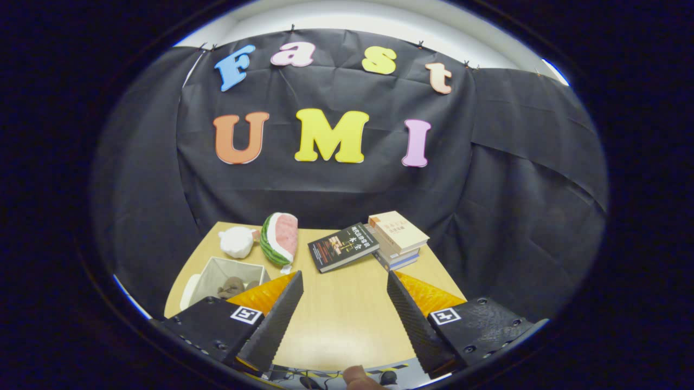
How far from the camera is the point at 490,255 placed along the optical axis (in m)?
0.757

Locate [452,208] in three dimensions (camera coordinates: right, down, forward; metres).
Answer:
(0.713, 0.087, 1.098)

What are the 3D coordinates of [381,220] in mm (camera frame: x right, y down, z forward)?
(131, 114, 755)

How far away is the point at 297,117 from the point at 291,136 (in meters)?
0.115

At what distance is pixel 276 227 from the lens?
0.649 meters

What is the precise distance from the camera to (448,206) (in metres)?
1.083

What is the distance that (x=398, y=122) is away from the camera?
84.2 centimetres

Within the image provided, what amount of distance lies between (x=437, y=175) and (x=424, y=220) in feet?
1.140

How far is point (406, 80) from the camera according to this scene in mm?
749

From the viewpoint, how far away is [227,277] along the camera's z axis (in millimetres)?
418

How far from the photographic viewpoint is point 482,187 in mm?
888

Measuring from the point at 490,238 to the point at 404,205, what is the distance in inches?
24.39

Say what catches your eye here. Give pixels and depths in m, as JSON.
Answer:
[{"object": "white plush toy", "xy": [237, 241], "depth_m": 0.566}, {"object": "watermelon-slice plush", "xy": [281, 238], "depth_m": 0.612}, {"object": "storage box", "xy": [214, 271], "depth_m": 0.371}, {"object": "dark book", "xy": [343, 246], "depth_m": 0.660}, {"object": "shoe", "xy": [232, 286], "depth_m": 0.381}, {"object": "wooden table", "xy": [347, 319], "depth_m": 0.410}]

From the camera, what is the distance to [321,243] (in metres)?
0.701

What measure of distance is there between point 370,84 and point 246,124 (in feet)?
2.263

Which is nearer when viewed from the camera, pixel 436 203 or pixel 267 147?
pixel 267 147

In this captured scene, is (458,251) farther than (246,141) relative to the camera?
Yes

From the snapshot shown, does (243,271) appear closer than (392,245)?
Yes
